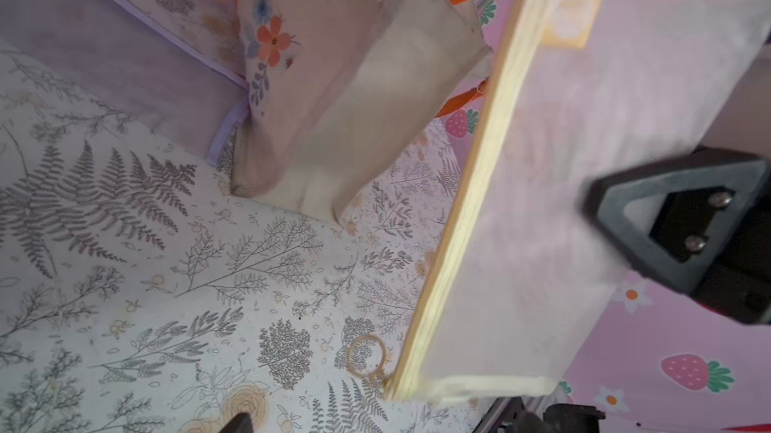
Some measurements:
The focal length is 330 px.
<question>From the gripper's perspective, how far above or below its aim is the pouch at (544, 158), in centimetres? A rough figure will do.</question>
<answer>Up 5cm.</answer>
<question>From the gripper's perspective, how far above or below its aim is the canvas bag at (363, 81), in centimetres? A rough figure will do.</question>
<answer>Up 7cm.</answer>
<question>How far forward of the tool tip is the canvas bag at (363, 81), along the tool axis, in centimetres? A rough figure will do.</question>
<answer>Roughly 24cm.</answer>
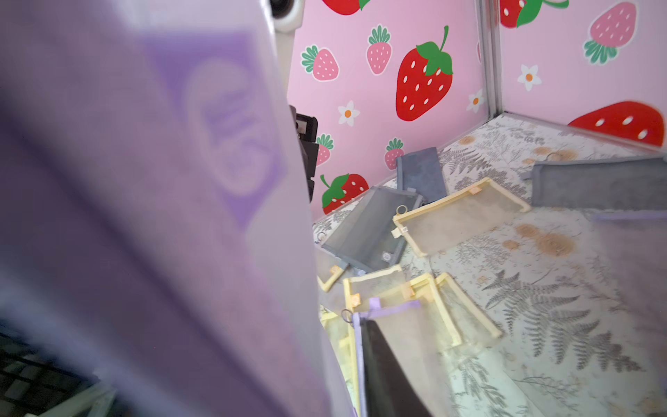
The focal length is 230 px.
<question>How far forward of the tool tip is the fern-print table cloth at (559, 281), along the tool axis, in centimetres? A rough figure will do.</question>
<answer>Roughly 19cm.</answer>
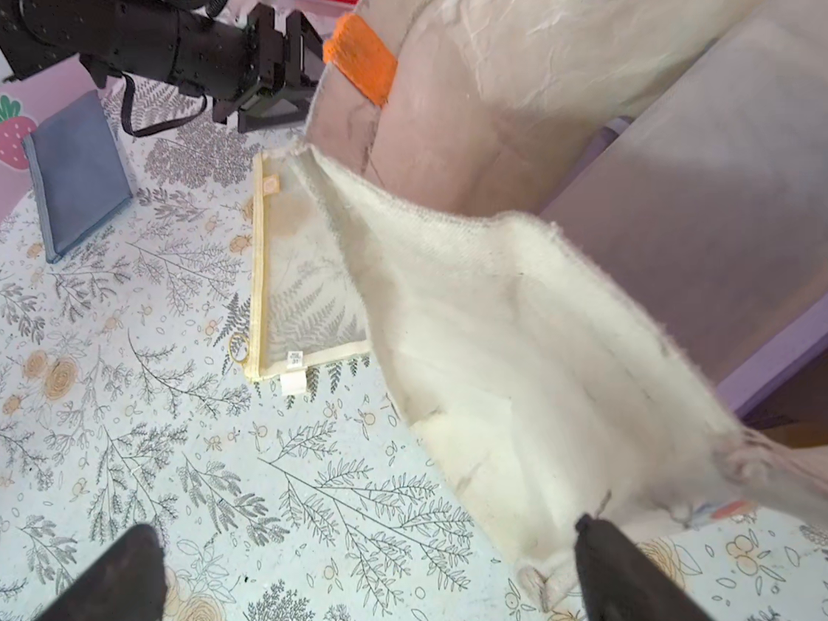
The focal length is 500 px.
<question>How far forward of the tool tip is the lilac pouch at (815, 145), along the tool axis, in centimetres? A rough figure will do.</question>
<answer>Roughly 15cm.</answer>
